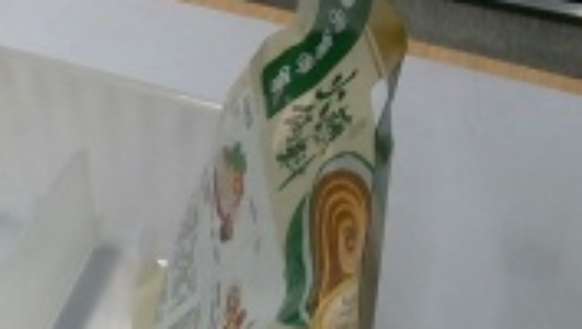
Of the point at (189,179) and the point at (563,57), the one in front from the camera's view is the point at (189,179).
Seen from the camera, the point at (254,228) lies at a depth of 19.1 cm.
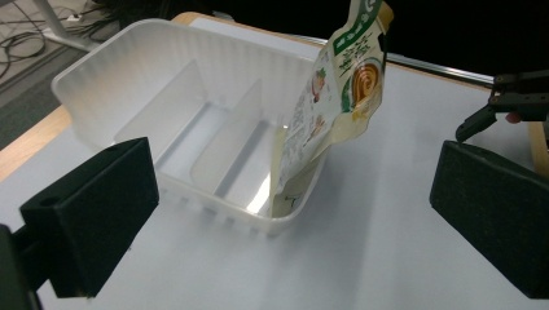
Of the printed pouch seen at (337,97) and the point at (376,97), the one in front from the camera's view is the point at (376,97).
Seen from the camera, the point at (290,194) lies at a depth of 22.5 cm.
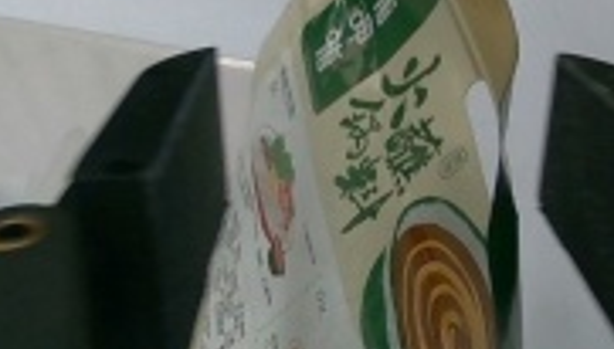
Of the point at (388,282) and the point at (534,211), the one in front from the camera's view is the point at (388,282).
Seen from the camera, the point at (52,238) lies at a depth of 7.4 cm.
